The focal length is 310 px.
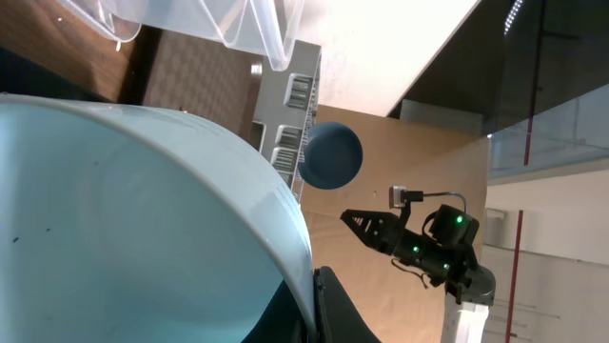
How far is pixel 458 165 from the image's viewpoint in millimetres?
1186

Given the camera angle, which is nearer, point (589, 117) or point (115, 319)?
point (115, 319)

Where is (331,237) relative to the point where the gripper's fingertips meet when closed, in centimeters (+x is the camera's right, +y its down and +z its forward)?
(9.1, 20.4, 102.5)

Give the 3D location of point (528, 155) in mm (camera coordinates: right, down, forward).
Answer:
(1601, -117, 2210)

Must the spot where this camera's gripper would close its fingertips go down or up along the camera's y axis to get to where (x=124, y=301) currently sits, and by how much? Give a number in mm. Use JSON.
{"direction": "down", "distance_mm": 21}

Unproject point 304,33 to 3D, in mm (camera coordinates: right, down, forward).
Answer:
(-6, -319, 713)

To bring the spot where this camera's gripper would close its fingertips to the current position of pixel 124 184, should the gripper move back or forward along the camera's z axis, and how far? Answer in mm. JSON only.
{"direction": "forward", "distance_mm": 24}

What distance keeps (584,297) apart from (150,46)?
3.397 metres

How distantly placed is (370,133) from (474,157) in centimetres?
41.7

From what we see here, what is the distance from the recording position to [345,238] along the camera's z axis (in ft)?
3.681

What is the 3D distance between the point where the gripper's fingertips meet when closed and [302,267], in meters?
0.023

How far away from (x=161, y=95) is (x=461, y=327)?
577mm

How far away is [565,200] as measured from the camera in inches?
84.01

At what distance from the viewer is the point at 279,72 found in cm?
54.4

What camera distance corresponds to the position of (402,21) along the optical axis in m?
0.634

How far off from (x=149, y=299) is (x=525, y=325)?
11.648ft

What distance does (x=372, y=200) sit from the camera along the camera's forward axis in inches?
45.33

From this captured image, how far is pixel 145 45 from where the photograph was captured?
21.6 cm

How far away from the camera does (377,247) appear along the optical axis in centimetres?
52.0

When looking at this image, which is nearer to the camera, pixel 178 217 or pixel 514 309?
pixel 178 217

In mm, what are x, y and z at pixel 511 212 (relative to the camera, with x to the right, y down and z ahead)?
(1872, 374, 2802)

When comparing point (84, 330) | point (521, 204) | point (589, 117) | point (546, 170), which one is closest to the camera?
point (84, 330)

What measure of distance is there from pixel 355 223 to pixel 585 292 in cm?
297.8

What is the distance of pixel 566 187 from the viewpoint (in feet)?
6.447

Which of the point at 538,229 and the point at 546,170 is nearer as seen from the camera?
the point at 546,170

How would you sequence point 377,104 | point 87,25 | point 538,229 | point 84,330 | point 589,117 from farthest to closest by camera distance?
point 538,229, point 589,117, point 377,104, point 87,25, point 84,330

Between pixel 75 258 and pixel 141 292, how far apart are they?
0.096 feet
